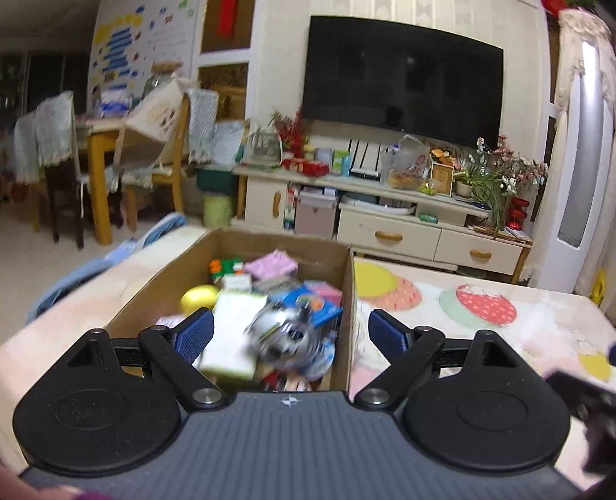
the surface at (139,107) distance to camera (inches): 46.8
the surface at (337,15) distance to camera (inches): 49.2
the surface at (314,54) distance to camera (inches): 54.5
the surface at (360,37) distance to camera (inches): 49.9
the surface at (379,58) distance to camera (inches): 50.7
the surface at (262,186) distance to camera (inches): 60.2
